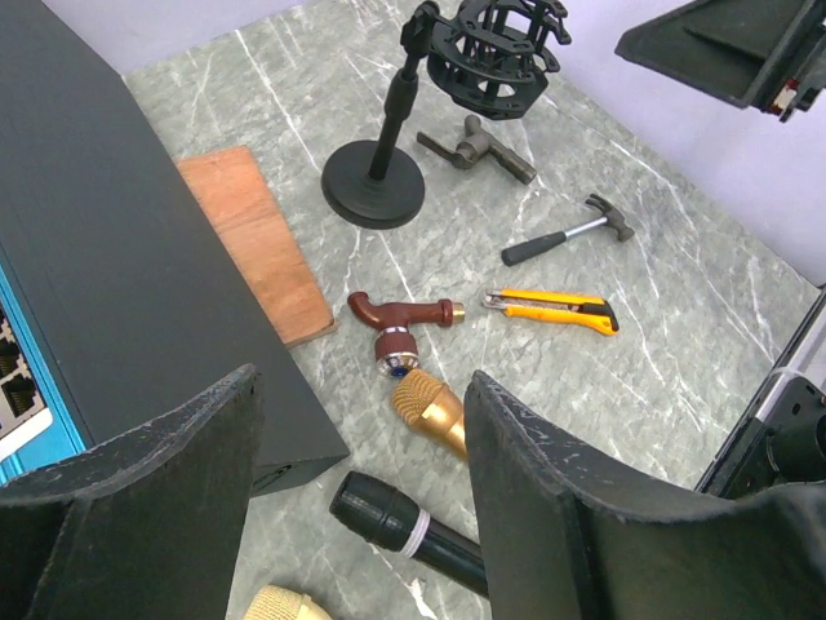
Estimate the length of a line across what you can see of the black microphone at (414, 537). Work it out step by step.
True size ≈ 3.4 cm
Edges: (406, 555), (427, 513)
Size in pixels = √((427 − 406)² + (555 − 513)²) = 47 px
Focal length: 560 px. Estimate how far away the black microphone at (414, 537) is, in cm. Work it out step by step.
Depth = focal length × true size / size in pixels = 560 × 3.4 / 47 = 40.5 cm
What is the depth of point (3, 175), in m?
0.214
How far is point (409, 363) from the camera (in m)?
0.478
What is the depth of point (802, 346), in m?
0.619
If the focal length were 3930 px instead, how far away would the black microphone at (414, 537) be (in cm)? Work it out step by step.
Depth = focal length × true size / size in pixels = 3930 × 3.4 / 47 = 284.3 cm
